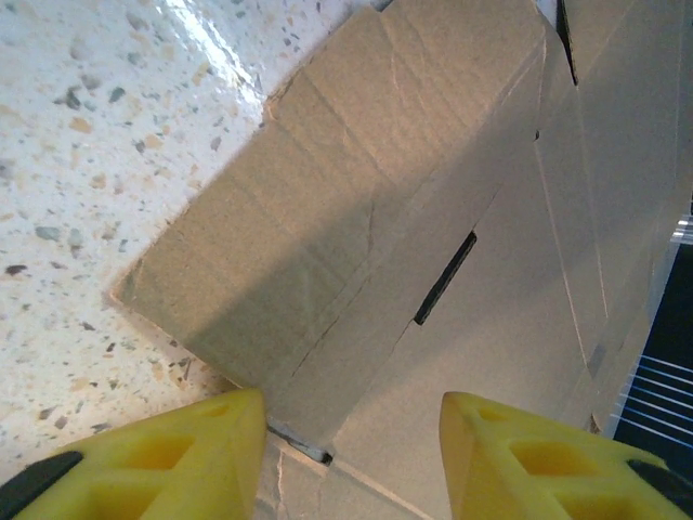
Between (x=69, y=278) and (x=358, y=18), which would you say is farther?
(x=358, y=18)

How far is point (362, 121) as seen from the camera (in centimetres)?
10.7

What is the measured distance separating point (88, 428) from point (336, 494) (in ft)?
0.272

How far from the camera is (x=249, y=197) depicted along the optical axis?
9.0 centimetres

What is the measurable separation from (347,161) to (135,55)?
5.2 centimetres

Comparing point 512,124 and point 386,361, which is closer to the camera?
point 386,361

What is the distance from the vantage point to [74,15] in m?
0.063

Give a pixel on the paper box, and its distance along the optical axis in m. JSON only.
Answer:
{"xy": [412, 217], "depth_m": 0.130}

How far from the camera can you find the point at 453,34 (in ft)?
0.416

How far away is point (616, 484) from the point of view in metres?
0.057

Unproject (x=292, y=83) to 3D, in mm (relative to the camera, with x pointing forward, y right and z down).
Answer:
(92, -12, -38)

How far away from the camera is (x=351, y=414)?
12.7 centimetres

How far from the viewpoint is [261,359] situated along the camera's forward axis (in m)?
0.099

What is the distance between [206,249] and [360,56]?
0.060m

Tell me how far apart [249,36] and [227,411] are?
0.240 ft

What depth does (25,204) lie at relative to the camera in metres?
0.063

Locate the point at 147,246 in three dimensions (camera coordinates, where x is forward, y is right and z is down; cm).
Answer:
(7.8, -3.7, -0.2)
